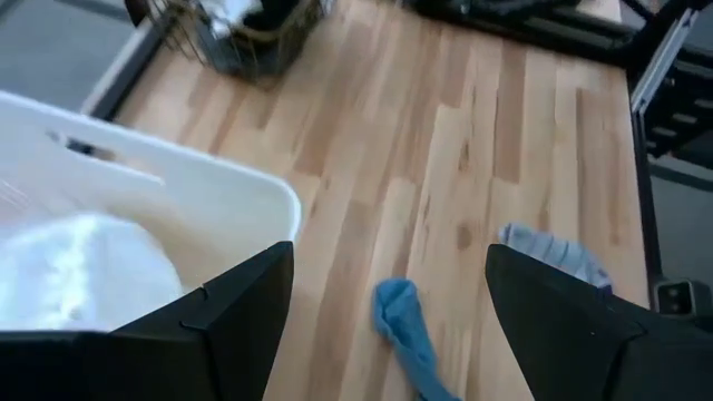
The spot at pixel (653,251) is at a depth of 50 centimetres.
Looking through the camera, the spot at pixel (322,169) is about 48 centimetres away.
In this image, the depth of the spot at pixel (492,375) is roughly 40 centimetres.
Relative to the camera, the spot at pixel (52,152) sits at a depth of 26 centimetres.
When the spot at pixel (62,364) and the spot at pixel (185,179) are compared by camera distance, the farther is the spot at pixel (185,179).
